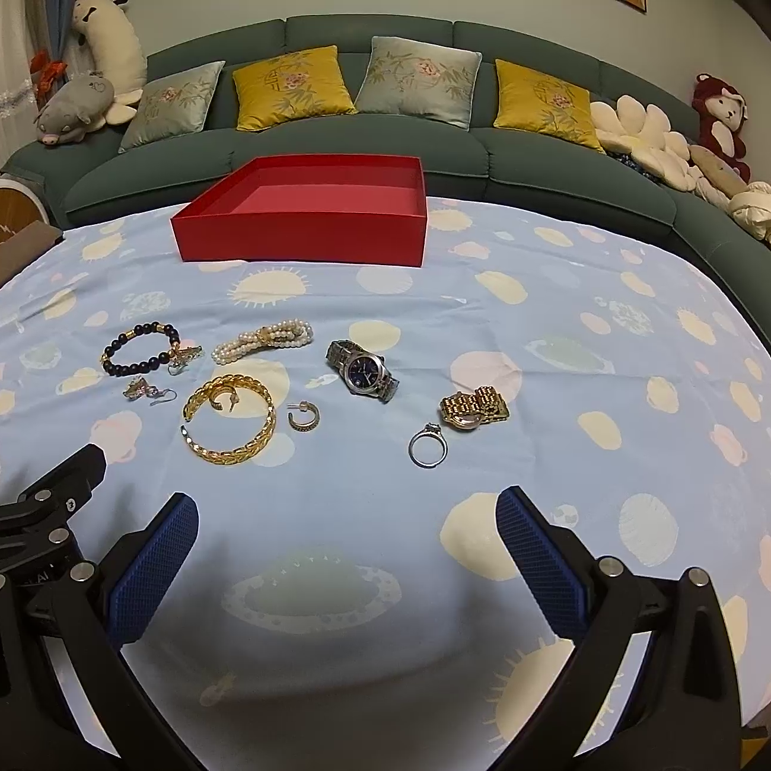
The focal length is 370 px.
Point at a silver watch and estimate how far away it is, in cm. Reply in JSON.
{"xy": [363, 369], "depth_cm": 21.2}
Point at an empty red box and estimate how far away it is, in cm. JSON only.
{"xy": [308, 214], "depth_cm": 28.3}
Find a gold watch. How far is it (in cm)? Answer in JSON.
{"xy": [474, 408], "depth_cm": 19.0}
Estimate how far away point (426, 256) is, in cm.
31.9
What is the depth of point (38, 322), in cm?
29.1
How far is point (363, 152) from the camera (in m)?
0.814
